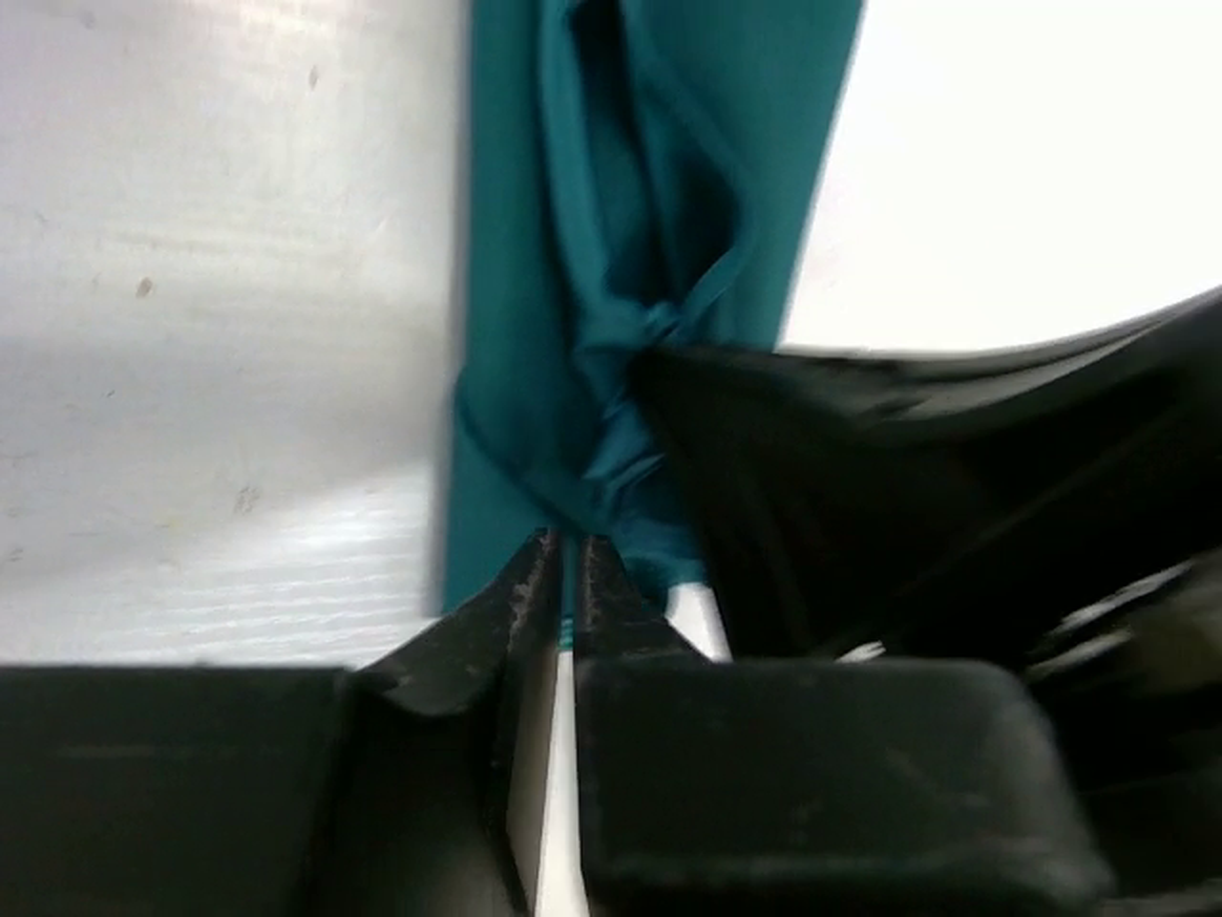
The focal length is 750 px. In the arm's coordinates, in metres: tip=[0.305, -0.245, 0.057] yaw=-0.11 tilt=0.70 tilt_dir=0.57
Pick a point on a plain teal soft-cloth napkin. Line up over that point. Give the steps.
Plain teal soft-cloth napkin: pixel (652, 132)
Going straight down, the gripper lands at: (491, 478)
Offset right in the picture ≈ 0.035 m
Offset up in the picture ≈ 0.074 m
Picture right, in the arm's axes = (cos(yaw), sin(yaw)) = (cos(-0.11), sin(-0.11)) = (0.994, -0.110)
Picture up, in the arm's axes = (-sin(yaw), cos(yaw)) = (0.110, 0.994)
Move = offset right × picture right + offset up × picture up = 0.035 × (0.994, -0.110) + 0.074 × (0.110, 0.994) = (0.043, 0.070) m
Goal = tip + move = (0.305, -0.245) + (0.043, 0.070) = (0.348, -0.175) m
Length of the move = √(0.043² + 0.070²) = 0.082 m
Lined up to begin with (within 0.02 m)? 0.082 ≥ 0.02, so no
